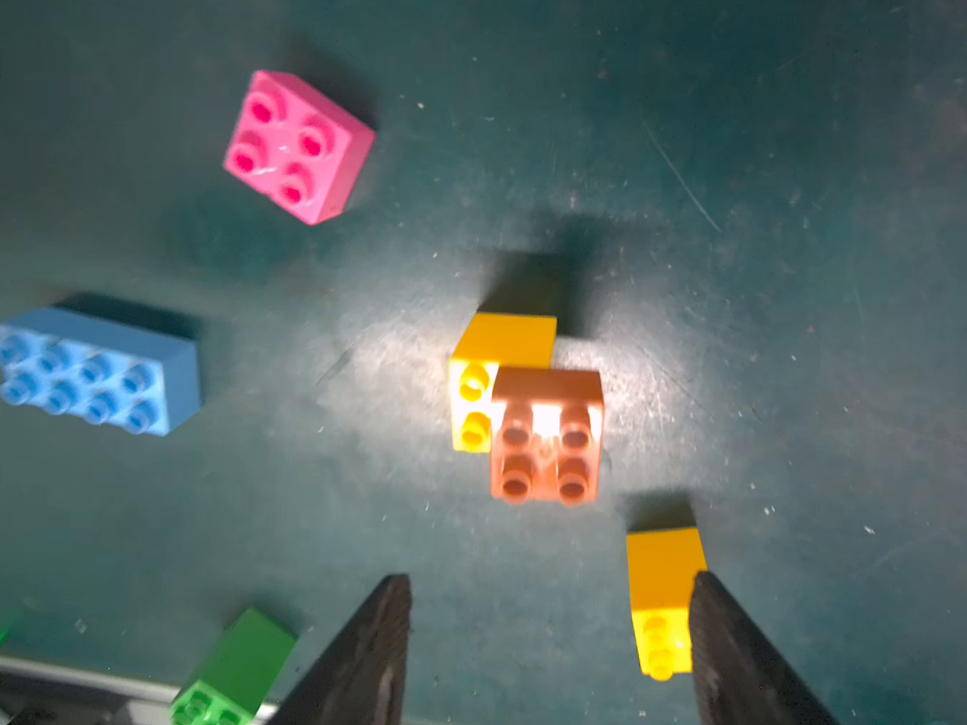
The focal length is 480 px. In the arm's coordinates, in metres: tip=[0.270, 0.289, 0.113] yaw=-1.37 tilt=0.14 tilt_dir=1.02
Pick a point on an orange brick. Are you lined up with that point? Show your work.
Orange brick: pixel (546, 404)
Spot straight below the gripper: (554, 462)
Offset right in the image ~ -0.003 m
Offset up in the image ~ 0.017 m
Image right, in the arm's axes = (cos(yaw), sin(yaw)) = (cos(-1.37), sin(-1.37)) = (0.199, -0.980)
Image up, in the arm's axes = (-sin(yaw), cos(yaw)) = (0.980, 0.199)
Move = offset right * image right + offset up * image up = -0.003 * (0.199, -0.980) + 0.017 * (0.980, 0.199) = (0.016, 0.006) m
Goal = tip + move = (0.270, 0.289) + (0.016, 0.006) = (0.286, 0.295) m
Length of the move = sqrt(0.016**2 + 0.006**2) = 0.017 m
Lined up (within 0.02 m)? 0.017 < 0.02, so yes
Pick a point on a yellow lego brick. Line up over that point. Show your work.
Yellow lego brick: pixel (664, 555)
Spot straight below the gripper: (554, 462)
Offset right in the image ~ 0.045 m
Offset up in the image ~ -0.075 m
Image right, in the arm's axes = (cos(yaw), sin(yaw)) = (cos(-1.37), sin(-1.37)) = (0.199, -0.980)
Image up, in the arm's axes = (-sin(yaw), cos(yaw)) = (0.980, 0.199)
Move = offset right * image right + offset up * image up = 0.045 * (0.199, -0.980) + (-0.075) * (0.980, 0.199) = (-0.065, -0.059) m
Goal = tip + move = (0.270, 0.289) + (-0.065, -0.059) = (0.205, 0.230) m
Length of the move = sqrt((-0.065)**2 + (-0.059)**2) = 0.088 m
Already lined up (within 0.02 m)? 0.088 >= 0.02, so no
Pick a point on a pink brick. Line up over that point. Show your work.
Pink brick: pixel (299, 143)
Spot straight below the gripper: (554, 462)
Offset right in the image ~ -0.082 m
Offset up in the image ~ 0.079 m
Image right, in the arm's axes = (cos(yaw), sin(yaw)) = (cos(-1.37), sin(-1.37)) = (0.199, -0.980)
Image up, in the arm's axes = (-sin(yaw), cos(yaw)) = (0.980, 0.199)
Move = offset right * image right + offset up * image up = -0.082 * (0.199, -0.980) + 0.079 * (0.980, 0.199) = (0.061, 0.096) m
Goal = tip + move = (0.270, 0.289) + (0.061, 0.096) = (0.331, 0.385) m
Length of the move = sqrt(0.061**2 + 0.096**2) = 0.114 m
Already lined up (within 0.02 m)? 0.114 >= 0.02, so no
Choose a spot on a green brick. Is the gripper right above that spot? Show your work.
Green brick: pixel (214, 709)
Spot straight below the gripper: (554, 462)
Offset right in the image ~ -0.163 m
Offset up in the image ~ -0.159 m
Image right, in the arm's axes = (cos(yaw), sin(yaw)) = (cos(-1.37), sin(-1.37)) = (0.199, -0.980)
Image up, in the arm's axes = (-sin(yaw), cos(yaw)) = (0.980, 0.199)
Move = offset right * image right + offset up * image up = -0.163 * (0.199, -0.980) + (-0.159) * (0.980, 0.199) = (-0.188, 0.128) m
Goal = tip + move = (0.270, 0.289) + (-0.188, 0.128) = (0.082, 0.417) m
Length of the move = sqrt((-0.188)**2 + 0.128**2) = 0.227 m
Lined up (within 0.02 m)? 0.227 >= 0.02, so no
